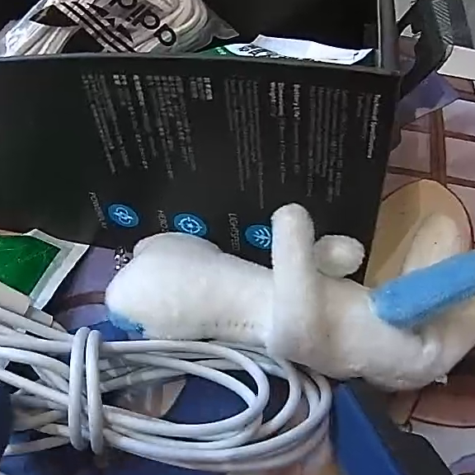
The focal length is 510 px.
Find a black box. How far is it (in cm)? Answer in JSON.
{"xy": [97, 148], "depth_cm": 13.7}
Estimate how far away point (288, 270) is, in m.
0.11
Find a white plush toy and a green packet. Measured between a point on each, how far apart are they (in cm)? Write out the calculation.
White plush toy: at (400, 335), depth ~ 11.2 cm
Green packet: at (33, 264), depth ~ 16.8 cm
Difference across the image ~ 10.3 cm
Depth difference = 16.8 - 11.2 = 5.6 cm
Straight-line distance = sqrt(difference across the image**2 + depth difference**2) = sqrt(10.3**2 + 5.6**2) = 11.7 cm
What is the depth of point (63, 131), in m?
0.14
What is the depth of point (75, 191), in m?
0.16
